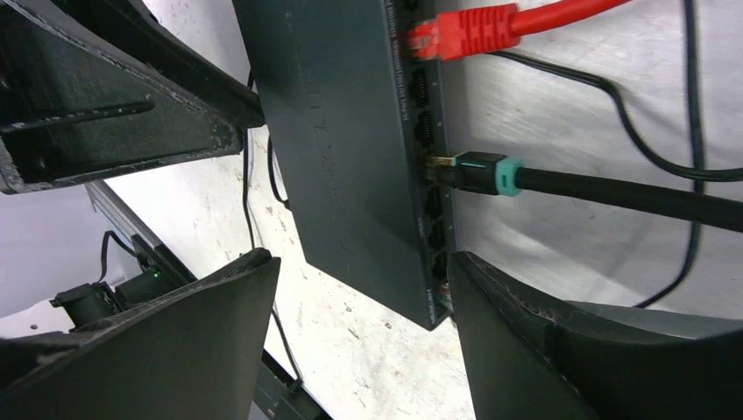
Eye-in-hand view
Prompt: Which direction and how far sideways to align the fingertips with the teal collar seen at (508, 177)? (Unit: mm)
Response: Right: 47 mm

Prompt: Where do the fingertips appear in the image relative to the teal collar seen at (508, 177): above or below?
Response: Below

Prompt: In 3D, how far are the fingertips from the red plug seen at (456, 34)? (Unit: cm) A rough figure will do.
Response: Around 9 cm

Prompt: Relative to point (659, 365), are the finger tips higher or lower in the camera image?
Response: Higher

